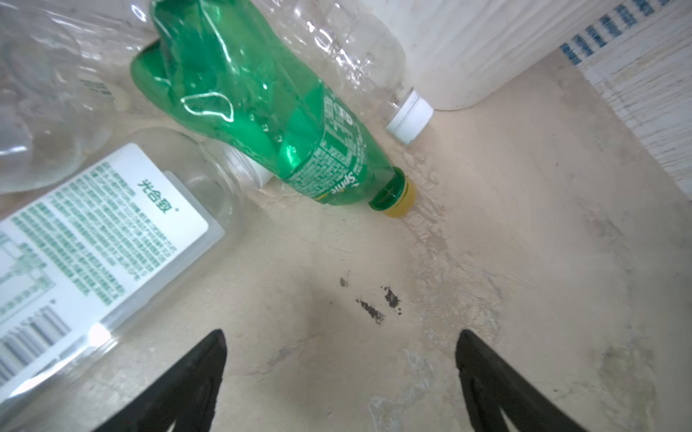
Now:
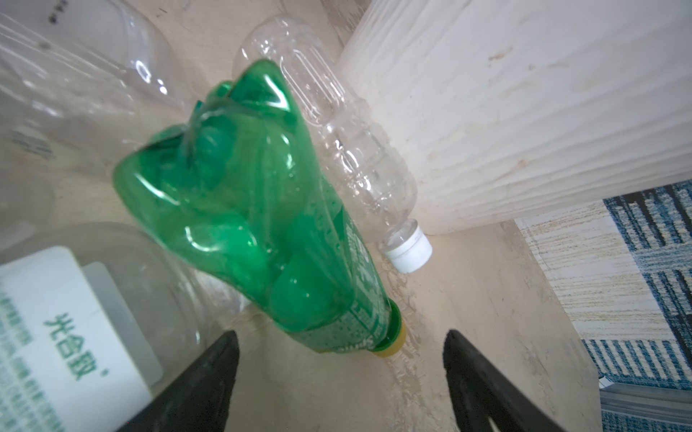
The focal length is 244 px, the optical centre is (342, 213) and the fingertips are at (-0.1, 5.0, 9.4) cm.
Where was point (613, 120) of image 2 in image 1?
out of view
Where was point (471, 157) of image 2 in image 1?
out of view
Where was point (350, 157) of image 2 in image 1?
[323, 35]
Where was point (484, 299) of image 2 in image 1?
[528, 167]
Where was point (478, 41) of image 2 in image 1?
out of view
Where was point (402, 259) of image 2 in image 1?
[402, 128]
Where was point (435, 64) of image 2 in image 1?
out of view
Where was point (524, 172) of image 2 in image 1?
out of view
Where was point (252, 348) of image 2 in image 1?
[285, 219]
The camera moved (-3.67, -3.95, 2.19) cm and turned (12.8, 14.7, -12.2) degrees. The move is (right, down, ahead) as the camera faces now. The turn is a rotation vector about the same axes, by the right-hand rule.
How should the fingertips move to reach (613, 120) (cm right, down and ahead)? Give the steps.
Same point in image 1: out of view, so can't triangulate
Estimated depth ≈ 10.7 cm
Right of the camera ≈ 12.0 cm
Down from the camera ≈ -3.8 cm
Offset = (right, down, depth) - fingertips = (12.0, -3.8, 10.7) - (-0.1, 5.0, 9.4) = (12.1, -8.8, 1.3) cm
Would the fingertips close on that exact spot? no
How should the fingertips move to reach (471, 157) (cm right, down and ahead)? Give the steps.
Same point in image 1: out of view, so can't triangulate
Estimated depth ≈ 14.9 cm
Right of the camera ≈ 7.9 cm
Down from the camera ≈ -3.2 cm
Offset = (right, down, depth) - fingertips = (7.9, -3.2, 14.9) - (-0.1, 5.0, 9.4) = (8.0, -8.2, 5.5) cm
Would the fingertips close on that exact spot? no
